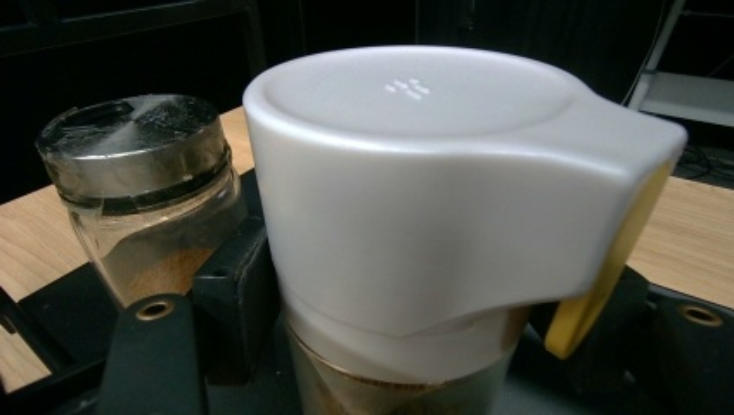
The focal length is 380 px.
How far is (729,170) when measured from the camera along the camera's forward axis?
5.084ft

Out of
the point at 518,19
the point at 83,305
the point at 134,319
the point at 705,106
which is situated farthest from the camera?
the point at 518,19

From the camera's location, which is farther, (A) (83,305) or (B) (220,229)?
(A) (83,305)

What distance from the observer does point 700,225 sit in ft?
0.701

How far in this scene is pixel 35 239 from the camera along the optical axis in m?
0.238

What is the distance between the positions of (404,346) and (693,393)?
1.53 inches

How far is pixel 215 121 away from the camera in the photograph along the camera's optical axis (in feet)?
0.392

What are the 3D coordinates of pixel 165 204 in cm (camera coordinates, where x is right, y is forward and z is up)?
(-5.9, 11.0, 0.1)

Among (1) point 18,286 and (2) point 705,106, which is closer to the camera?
(1) point 18,286

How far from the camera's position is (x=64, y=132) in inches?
4.39

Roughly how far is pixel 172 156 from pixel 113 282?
1.64 inches

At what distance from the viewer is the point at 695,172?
1547mm

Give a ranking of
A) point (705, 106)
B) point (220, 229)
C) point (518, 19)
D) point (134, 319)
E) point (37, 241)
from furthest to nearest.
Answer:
point (518, 19) > point (705, 106) > point (37, 241) > point (220, 229) > point (134, 319)

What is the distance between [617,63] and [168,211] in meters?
1.936

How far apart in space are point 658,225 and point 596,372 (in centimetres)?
19.5

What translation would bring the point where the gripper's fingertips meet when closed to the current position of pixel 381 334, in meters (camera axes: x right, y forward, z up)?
(-0.006, -0.050, -0.013)

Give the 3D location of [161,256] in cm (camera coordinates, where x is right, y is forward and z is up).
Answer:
(-6.4, 11.8, -1.5)

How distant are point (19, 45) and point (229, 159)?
11.5cm

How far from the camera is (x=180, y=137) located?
10.7 cm

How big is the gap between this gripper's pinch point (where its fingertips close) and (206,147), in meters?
0.064

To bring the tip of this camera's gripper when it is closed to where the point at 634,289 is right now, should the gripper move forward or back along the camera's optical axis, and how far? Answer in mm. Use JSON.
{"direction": "back", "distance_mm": 46}

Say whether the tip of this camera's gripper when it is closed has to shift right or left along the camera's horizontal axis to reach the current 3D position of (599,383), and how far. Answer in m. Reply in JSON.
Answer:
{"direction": "right", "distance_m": 0.034}

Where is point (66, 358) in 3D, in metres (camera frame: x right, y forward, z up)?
(-0.125, 0.156, -0.063)

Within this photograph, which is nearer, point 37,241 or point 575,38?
point 37,241

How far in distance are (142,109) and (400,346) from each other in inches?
4.52

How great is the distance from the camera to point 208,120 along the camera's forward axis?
117 millimetres

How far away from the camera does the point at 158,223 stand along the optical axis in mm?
112
